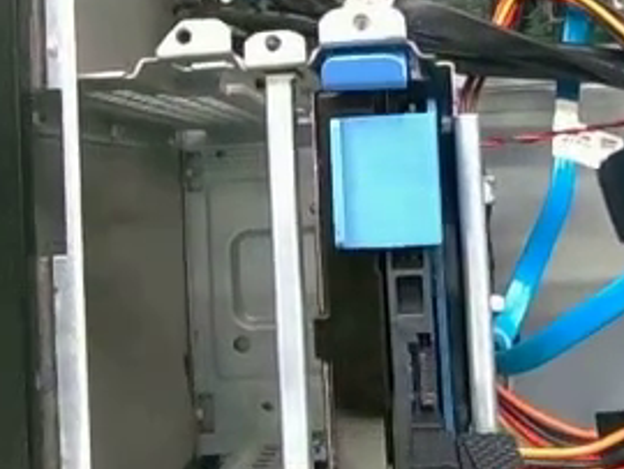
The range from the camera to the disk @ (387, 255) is 18.8 cm.
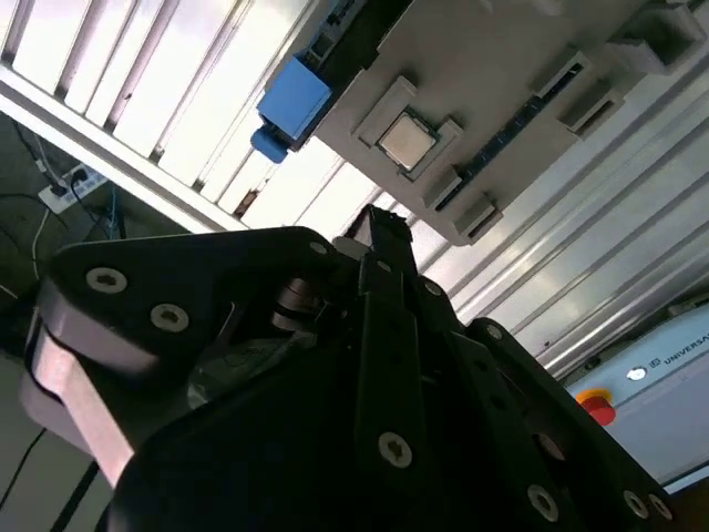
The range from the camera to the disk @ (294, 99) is 17.9 cm.
